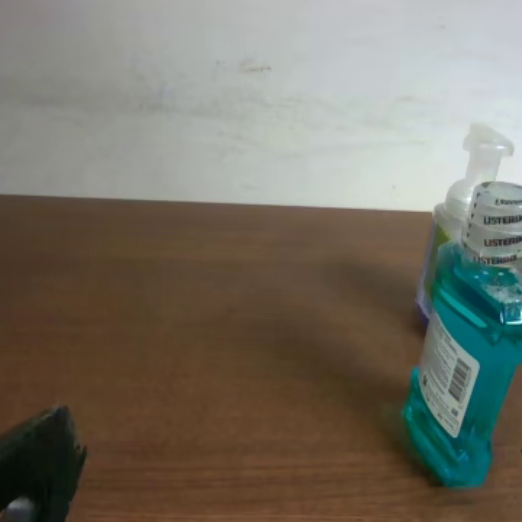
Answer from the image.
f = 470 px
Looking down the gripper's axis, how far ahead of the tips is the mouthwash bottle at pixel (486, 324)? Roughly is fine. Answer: About 12 centimeters.
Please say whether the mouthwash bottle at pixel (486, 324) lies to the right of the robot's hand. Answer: Yep.
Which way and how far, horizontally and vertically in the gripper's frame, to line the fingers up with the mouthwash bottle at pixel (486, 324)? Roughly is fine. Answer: Right 9 centimeters, down 5 centimeters.
